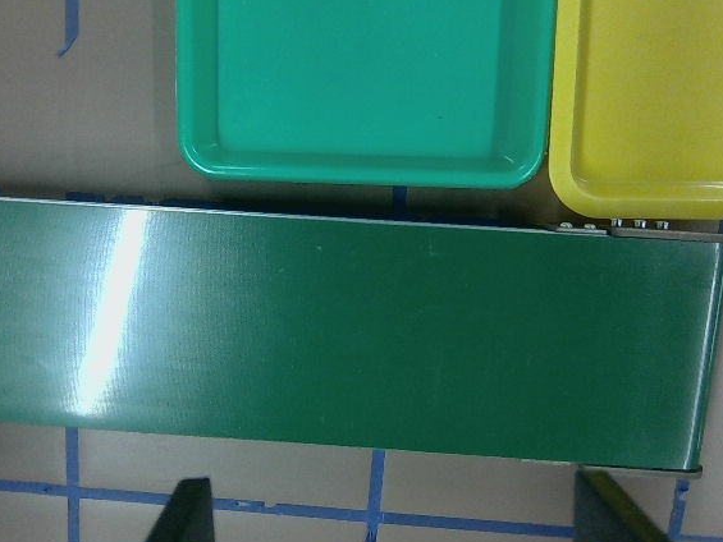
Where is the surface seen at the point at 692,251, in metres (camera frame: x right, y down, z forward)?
(0.203, -0.012, 0.370)

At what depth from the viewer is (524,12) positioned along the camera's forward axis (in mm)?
405

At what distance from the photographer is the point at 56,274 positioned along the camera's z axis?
1.247 ft

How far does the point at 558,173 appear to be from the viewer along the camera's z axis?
0.401 metres

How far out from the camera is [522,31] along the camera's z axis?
407 mm

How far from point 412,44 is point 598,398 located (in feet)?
0.880

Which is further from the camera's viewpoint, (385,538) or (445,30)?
(385,538)

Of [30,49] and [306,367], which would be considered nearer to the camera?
[306,367]

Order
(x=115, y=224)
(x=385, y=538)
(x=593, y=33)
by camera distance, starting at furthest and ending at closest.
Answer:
(x=385, y=538), (x=593, y=33), (x=115, y=224)

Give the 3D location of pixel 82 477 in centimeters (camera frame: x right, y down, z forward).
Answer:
(-22.6, 16.8, 47.6)

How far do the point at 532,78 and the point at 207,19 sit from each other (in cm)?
22.6

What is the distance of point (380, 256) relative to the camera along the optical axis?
374mm

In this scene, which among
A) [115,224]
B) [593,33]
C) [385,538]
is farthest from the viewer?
[385,538]

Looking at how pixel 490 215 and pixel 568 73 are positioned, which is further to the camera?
pixel 490 215

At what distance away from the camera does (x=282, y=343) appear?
1.261 feet

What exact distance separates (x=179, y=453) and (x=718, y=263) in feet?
1.334

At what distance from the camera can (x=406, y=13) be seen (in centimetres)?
41.3

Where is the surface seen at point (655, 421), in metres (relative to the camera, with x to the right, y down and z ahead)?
(0.189, 0.097, 0.387)

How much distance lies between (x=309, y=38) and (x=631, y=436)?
0.344 m

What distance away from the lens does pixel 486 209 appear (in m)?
0.436

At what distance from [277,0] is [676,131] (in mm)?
294

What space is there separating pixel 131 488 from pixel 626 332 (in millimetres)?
392

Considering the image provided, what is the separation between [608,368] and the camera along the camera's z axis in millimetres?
382
